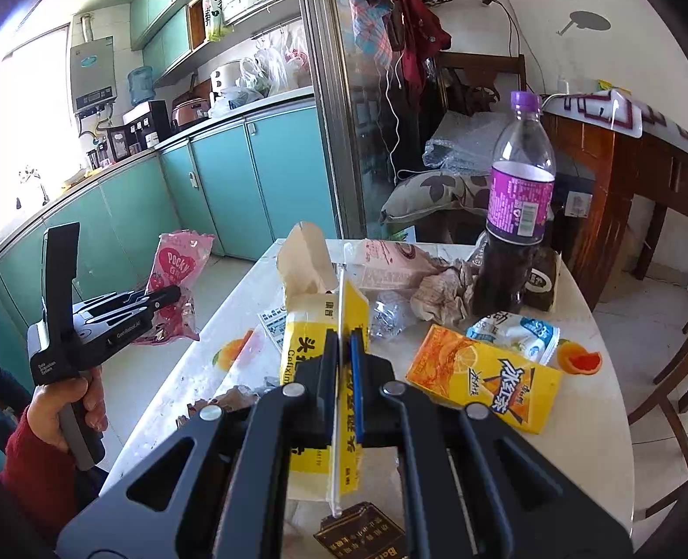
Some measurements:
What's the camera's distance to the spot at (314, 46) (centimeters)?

39.6 centimeters

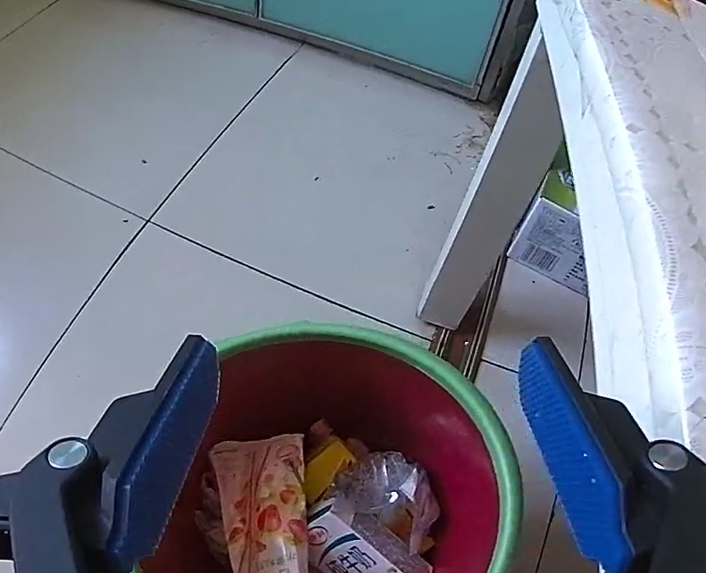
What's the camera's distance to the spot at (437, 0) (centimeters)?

77.4 centimeters

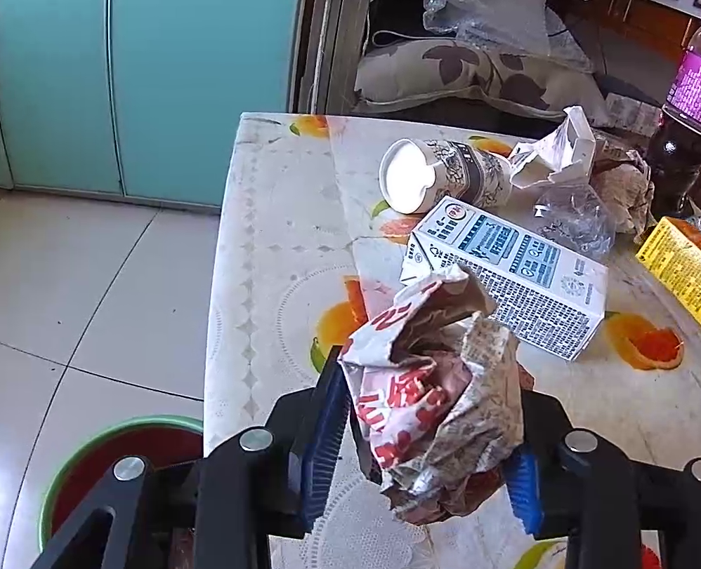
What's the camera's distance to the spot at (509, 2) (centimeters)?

69.4 centimeters

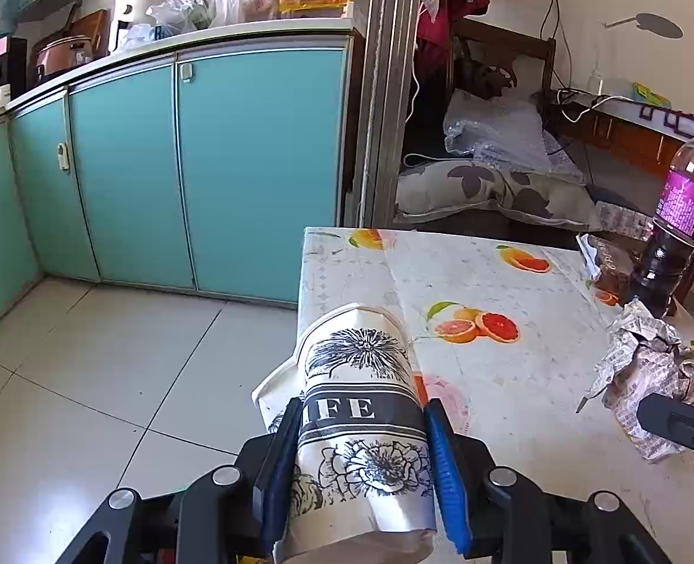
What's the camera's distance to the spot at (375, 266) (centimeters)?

34.8 centimeters

